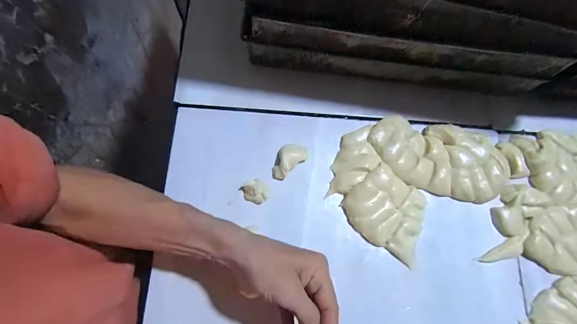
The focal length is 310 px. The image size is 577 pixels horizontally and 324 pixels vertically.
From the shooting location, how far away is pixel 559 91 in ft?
1.56

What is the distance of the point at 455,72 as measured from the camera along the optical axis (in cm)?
46.3

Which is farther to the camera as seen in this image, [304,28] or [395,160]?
[395,160]

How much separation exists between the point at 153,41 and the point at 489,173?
1067mm

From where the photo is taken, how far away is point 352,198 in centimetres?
42.5

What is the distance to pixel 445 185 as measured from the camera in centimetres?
44.1

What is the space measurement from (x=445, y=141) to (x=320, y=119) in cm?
18.8

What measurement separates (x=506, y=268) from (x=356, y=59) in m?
0.36

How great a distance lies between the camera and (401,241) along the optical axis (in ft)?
1.37

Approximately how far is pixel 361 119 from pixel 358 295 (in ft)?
0.82

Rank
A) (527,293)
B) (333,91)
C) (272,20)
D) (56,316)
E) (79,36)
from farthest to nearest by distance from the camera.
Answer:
1. (79,36)
2. (333,91)
3. (527,293)
4. (272,20)
5. (56,316)

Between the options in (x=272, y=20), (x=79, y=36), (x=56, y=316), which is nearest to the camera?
(x=56, y=316)

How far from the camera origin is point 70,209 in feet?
0.96

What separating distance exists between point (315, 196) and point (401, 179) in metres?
0.12

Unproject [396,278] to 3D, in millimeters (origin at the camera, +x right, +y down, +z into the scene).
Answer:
(145, 156, 414)

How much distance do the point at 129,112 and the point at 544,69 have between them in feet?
3.34

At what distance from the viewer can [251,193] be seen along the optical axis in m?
0.42

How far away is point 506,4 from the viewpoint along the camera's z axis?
336mm

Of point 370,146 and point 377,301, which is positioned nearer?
point 377,301

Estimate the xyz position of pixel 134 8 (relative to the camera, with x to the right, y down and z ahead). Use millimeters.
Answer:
(-490, -488, 976)

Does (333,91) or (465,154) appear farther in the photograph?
(333,91)

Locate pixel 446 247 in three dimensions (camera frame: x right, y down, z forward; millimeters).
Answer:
(220, 119, 429)

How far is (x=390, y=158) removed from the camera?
444 mm
